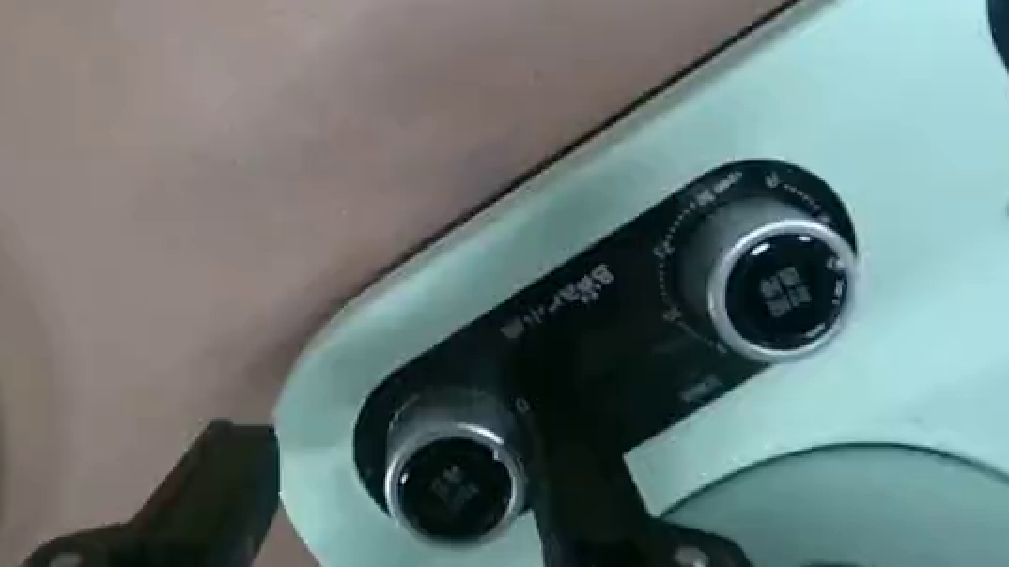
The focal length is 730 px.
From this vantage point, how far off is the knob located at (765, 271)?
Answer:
15.1cm
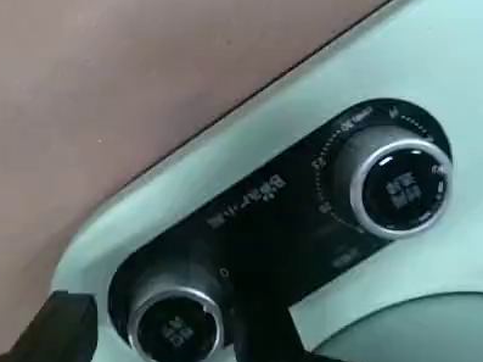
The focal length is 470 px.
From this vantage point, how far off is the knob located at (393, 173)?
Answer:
14.0cm
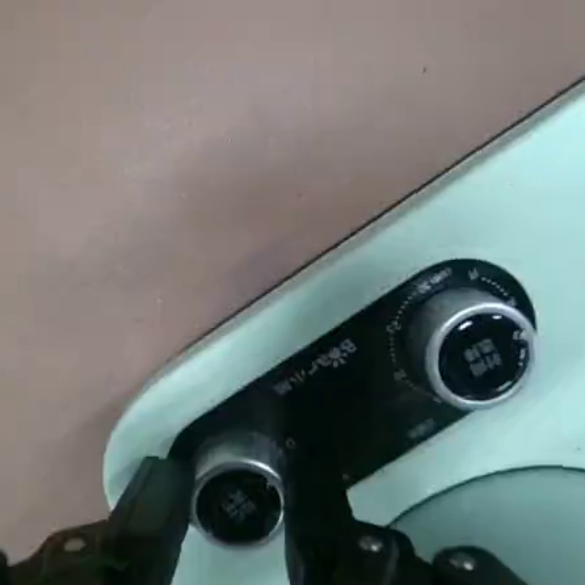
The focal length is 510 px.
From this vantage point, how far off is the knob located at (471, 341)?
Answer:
14.1cm
